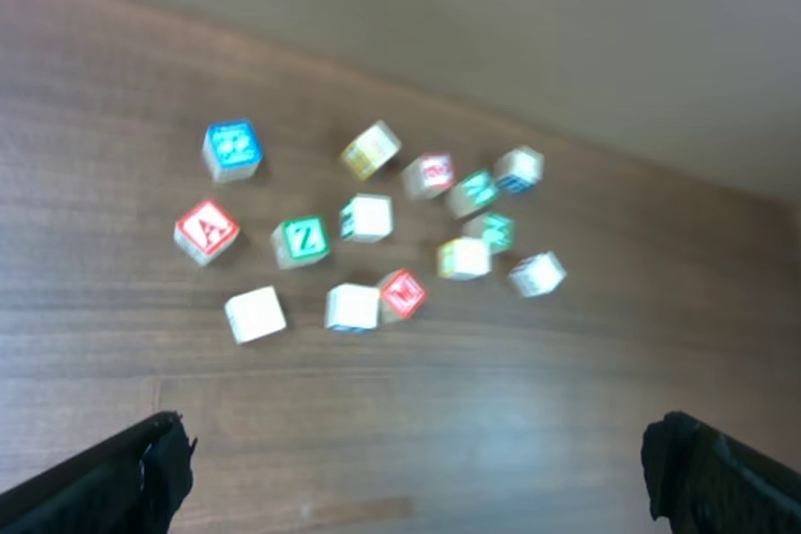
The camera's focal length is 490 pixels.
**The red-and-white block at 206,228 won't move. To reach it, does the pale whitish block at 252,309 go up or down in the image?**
up

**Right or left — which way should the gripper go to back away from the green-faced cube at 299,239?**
right

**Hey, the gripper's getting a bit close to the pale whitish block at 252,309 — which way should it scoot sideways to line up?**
left

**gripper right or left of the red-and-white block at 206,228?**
right

